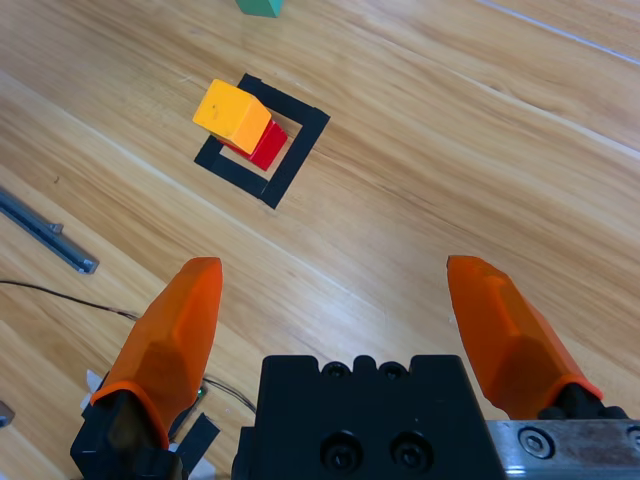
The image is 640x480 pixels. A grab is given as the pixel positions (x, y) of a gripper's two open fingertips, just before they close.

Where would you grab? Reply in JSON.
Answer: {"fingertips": [[219, 162], [257, 85]]}

